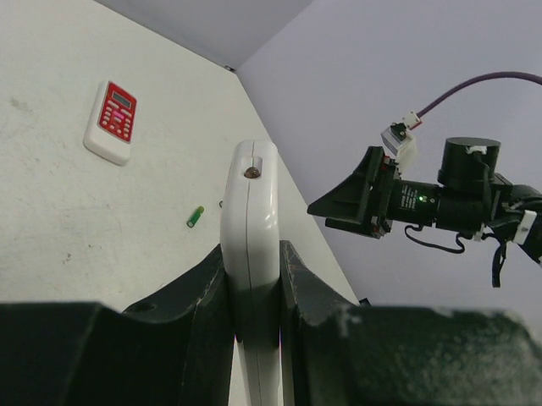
If a vertical line swept across the image from left to right, which would it hit last: the green battery at (x=195, y=217) or the white remote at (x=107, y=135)? Return JSON. -> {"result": "the green battery"}
If you listed the objects in the order a Hebrew reader scans a line, which comes last, the white remote or the green battery at (x=195, y=217)? Return JSON. -> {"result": "the white remote"}
If you slide a sheet of paper down over the printed photo from its top edge, which of the white remote or the green battery at (x=195, y=217) gets hidden first? Return JSON. -> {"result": "the white remote"}
